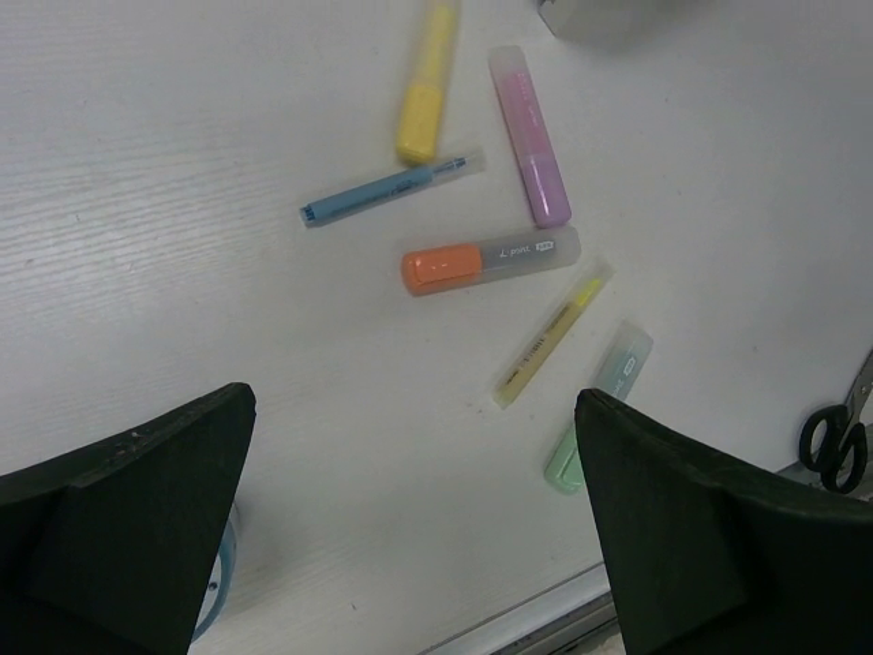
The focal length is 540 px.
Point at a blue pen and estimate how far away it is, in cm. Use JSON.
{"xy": [371, 194], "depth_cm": 30.3}
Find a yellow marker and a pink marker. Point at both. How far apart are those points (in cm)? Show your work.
Yellow marker: at (426, 94), depth ≈ 31.1 cm
Pink marker: at (547, 194), depth ≈ 33.2 cm
Gap across the image ≈ 9.2 cm
Depth gap = 33.2 - 31.1 = 2.1 cm
Distance = sqrt(gap across the image^2 + depth gap^2) = sqrt(9.2^2 + 2.1^2) = 9.4 cm
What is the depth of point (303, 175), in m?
0.302
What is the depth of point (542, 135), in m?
0.334
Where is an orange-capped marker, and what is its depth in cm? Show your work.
Position in the image: (441, 269)
Opposite edges: (488, 241), (494, 279)
Size in the image = sqrt((494 - 488)^2 + (279 - 241)^2) = 38 px
True size ≈ 2.3 cm
Depth = focal length * true size / size in the image = 540 * 2.3 / 38 = 32.7 cm
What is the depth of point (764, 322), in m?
0.399
